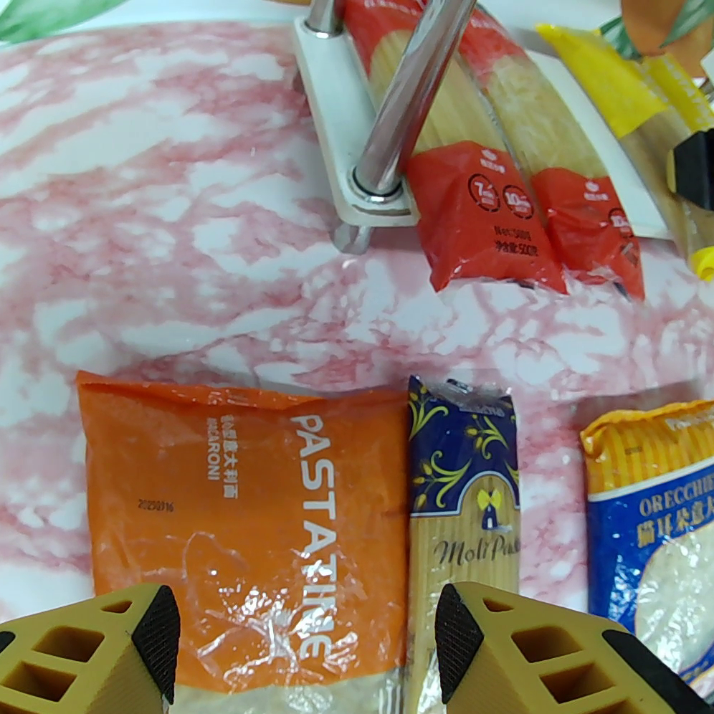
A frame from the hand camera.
Q: Tell me which way, left or right, the TCP should go for the dark blue spaghetti pack located at (462, 501). Tell me briefly.
A: Right, judging by the image.
Q: How far to go forward till I'm level with the orange bag located at (246, 517)? Use mm. Tell me briefly.
A: The orange bag located at (246, 517): 93 mm.
Q: How far must the end effector move forward until its tips are level with the dark blue spaghetti pack located at (462, 501)? Use mm. Tell me briefly.
A: About 109 mm, forward only.
Q: Tell me whether the orange bag located at (246, 517) is left or right of the end effector. Tell me briefly.
A: Should be left.
